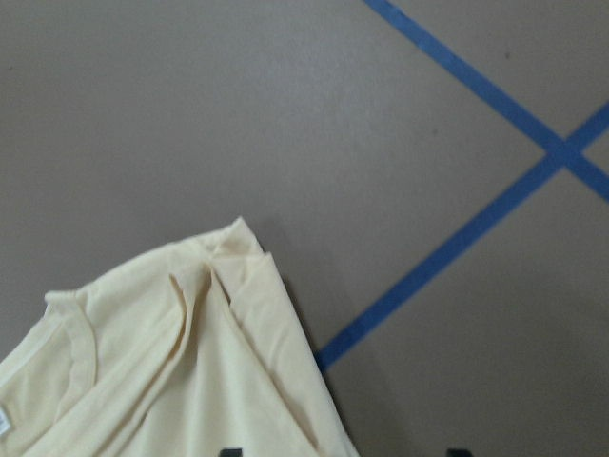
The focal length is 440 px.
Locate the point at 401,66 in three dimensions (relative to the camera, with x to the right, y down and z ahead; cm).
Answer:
(5.3, -9.0, 24.7)

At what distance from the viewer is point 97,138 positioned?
0.300m

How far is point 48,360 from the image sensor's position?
0.272 meters

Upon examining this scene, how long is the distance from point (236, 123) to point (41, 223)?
0.153 meters

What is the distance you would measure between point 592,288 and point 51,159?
335 millimetres

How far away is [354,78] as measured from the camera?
253 millimetres

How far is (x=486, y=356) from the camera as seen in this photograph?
0.676ft

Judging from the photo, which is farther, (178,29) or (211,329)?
(178,29)

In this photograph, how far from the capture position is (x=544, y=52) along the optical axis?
22.5 cm

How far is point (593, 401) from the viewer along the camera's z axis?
19.1 cm

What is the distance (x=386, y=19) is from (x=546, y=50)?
0.088 m

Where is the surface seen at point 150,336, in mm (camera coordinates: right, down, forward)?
(-89, 63, 253)

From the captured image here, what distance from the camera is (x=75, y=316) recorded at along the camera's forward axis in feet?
0.892

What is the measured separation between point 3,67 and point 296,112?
25.2cm

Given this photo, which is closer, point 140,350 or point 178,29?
point 140,350

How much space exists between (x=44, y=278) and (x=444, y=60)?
0.282m

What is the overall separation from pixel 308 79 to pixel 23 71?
231 millimetres

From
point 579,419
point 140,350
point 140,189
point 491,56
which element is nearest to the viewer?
point 579,419

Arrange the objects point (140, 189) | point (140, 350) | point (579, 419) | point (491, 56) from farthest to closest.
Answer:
point (140, 189) → point (140, 350) → point (491, 56) → point (579, 419)

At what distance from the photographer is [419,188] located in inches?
9.06

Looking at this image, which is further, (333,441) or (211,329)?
(211,329)

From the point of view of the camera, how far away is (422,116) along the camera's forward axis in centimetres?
23.7

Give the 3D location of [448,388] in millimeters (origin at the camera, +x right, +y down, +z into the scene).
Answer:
(68, 77, 208)
